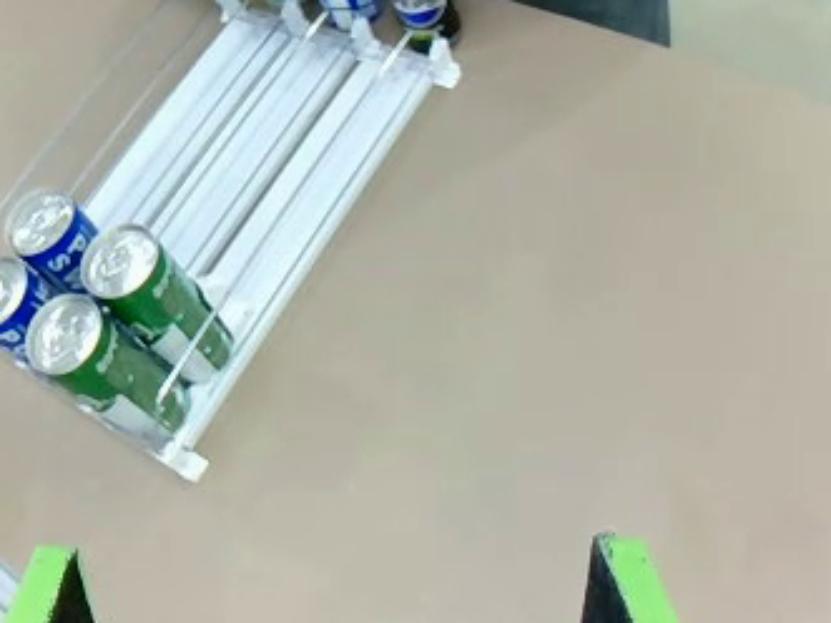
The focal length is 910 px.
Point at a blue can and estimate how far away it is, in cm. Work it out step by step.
Pixel: (51, 232)
Opposite edges: (32, 266), (77, 209)
Size in pixels = √((77 - 32)² + (266 - 209)²) = 73 px
Actual size ≈ 4.7 cm
Distance = focal length × actual size / size in pixels = 910 × 4.7 / 73 = 58.6 cm
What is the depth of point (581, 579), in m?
0.511
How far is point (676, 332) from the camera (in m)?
0.569
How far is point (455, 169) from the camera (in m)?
0.671
